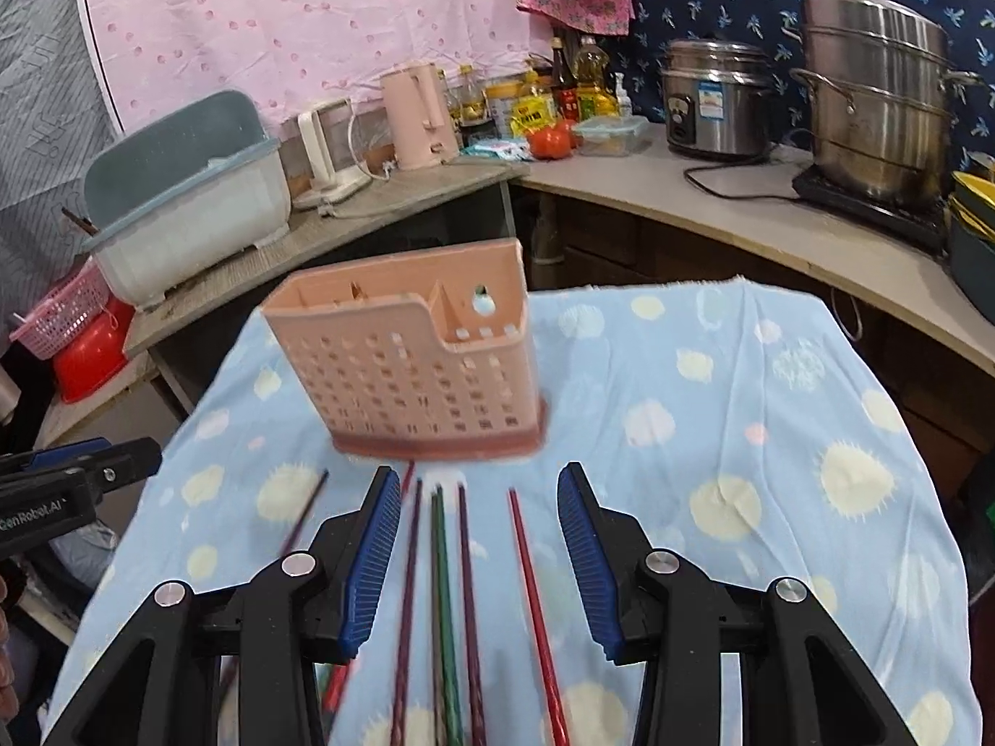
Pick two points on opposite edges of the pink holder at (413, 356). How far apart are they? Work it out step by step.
Physical size ≈ 15.9 cm
Edges: (388, 256), (416, 458)
Size in the image = √((416 - 388)² + (458 - 256)²) = 204 px
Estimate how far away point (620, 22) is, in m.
0.927
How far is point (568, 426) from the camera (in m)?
0.350
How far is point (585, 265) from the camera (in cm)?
99.7
